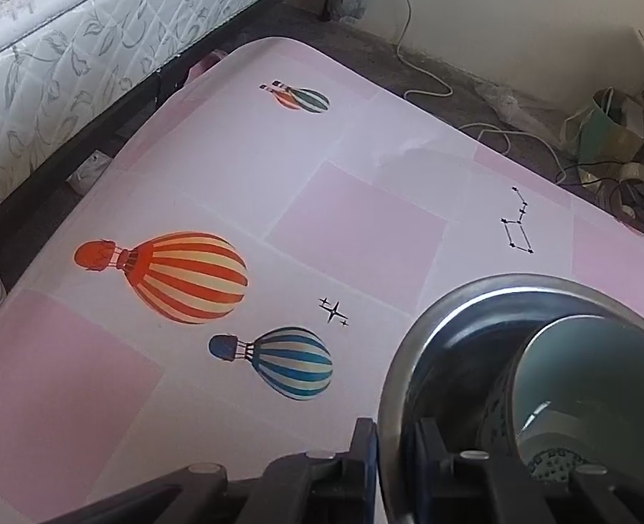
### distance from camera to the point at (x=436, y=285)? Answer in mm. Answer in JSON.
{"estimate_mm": 331}

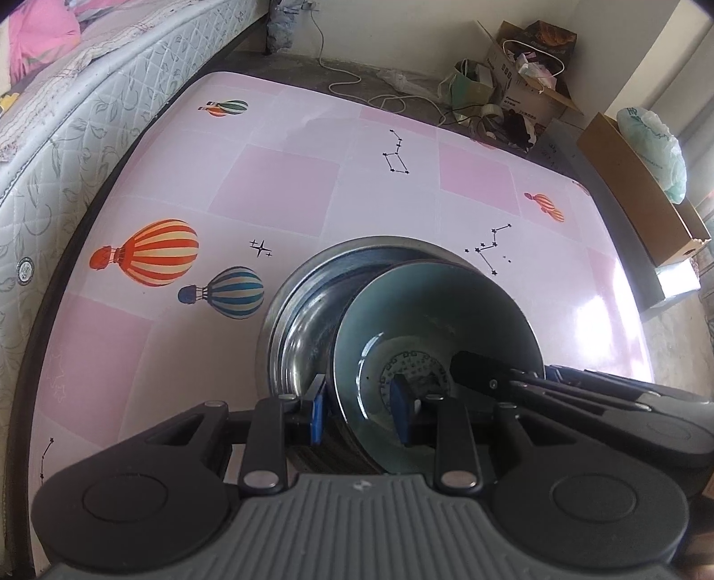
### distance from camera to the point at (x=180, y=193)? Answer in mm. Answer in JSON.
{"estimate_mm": 258}

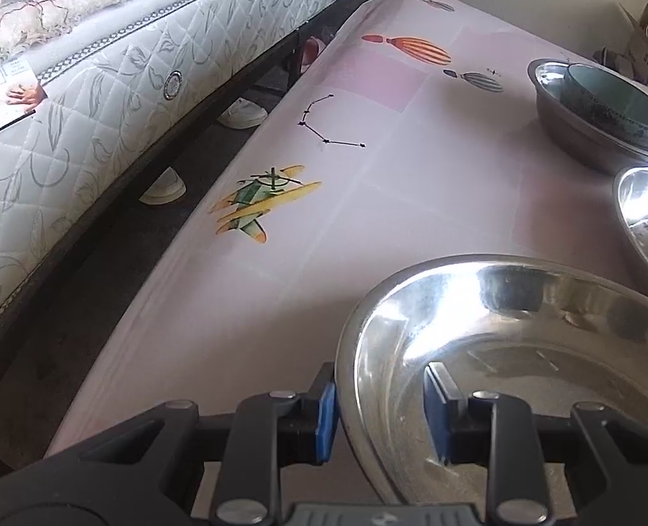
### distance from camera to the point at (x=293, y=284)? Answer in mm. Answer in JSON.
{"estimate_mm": 234}

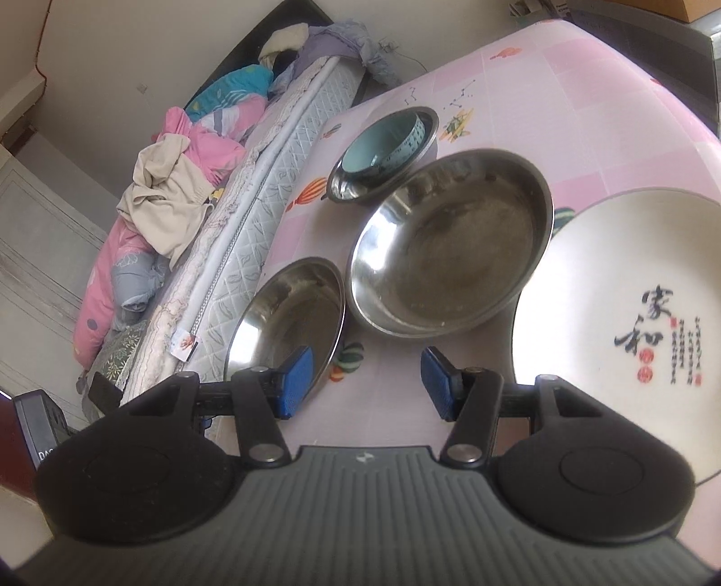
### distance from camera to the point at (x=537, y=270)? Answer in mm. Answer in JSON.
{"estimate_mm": 195}

